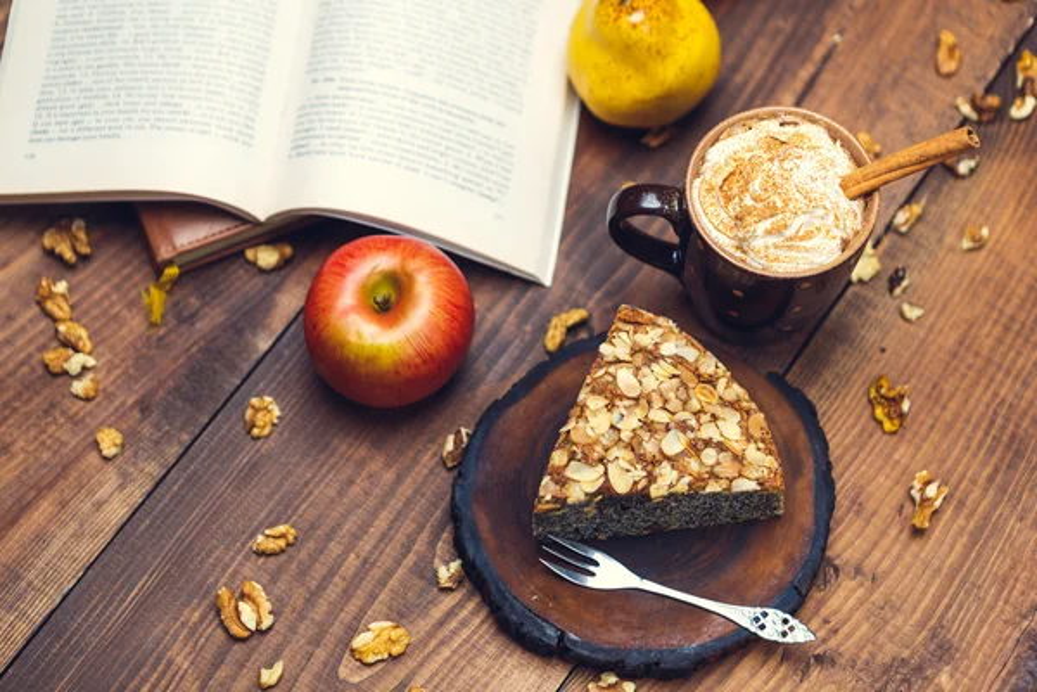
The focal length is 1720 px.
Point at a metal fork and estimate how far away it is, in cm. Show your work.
Location: (626, 578)
Edges: (543, 547), (816, 637)
Apparent span = √((816 − 543)² + (637 − 547)²) = 287 px
Physical span ≈ 12.9 cm
Depth = focal length × physical span ÷ apparent span = 1720 × 12.9 ÷ 287 = 77.3 cm
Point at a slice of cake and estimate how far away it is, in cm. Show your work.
Location: (657, 442)
Edges: (540, 486), (756, 405)
Apparent span = √((756 − 540)² + (486 − 405)²) = 231 px
Physical span ≈ 10.3 cm
Depth = focal length × physical span ÷ apparent span = 1720 × 10.3 ÷ 231 = 76.7 cm
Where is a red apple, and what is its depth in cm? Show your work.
Location: (388, 320)
Edges: (341, 393), (434, 248)
Apparent span = √((434 − 341)² + (393 − 248)²) = 172 px
Physical span ≈ 8.1 cm
Depth = focal length × physical span ÷ apparent span = 1720 × 8.1 ÷ 172 = 81.0 cm
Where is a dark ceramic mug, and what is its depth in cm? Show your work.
Location: (726, 275)
Edges: (609, 213), (844, 282)
Apparent span = √((844 − 609)² + (282 − 213)²) = 245 px
Physical span ≈ 11.1 cm
Depth = focal length × physical span ÷ apparent span = 1720 × 11.1 ÷ 245 = 77.9 cm
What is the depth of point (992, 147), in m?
0.86
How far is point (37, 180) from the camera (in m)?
0.84
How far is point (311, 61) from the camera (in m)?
0.86
